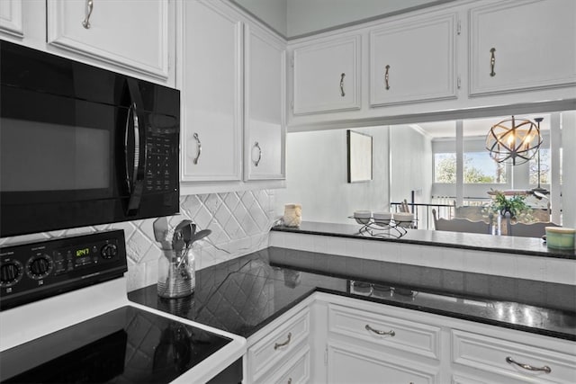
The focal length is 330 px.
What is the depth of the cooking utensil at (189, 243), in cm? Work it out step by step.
Edges: (206, 228), (178, 266)
Actual size ≈ 18.8 cm
Size in the image = sqrt((206 - 178)^2 + (266 - 228)^2) = 47 px
Depth = focal length * actual size / size in the image = 330 * 18.8 / 47 = 132.0 cm
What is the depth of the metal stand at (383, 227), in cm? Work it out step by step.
Edges: (360, 226), (407, 229)
Actual size ≈ 28.7 cm
Size in the image = sqrt((407 - 360)^2 + (229 - 226)^2) = 47 px
Depth = focal length * actual size / size in the image = 330 * 28.7 / 47 = 201.5 cm
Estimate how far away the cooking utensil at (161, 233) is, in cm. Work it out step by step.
Edges: (160, 217), (162, 249)
Actual size ≈ 12.7 cm
Size in the image = sqrt((162 - 160)^2 + (249 - 217)^2) = 32 px
Depth = focal length * actual size / size in the image = 330 * 12.7 / 32 = 131.0 cm
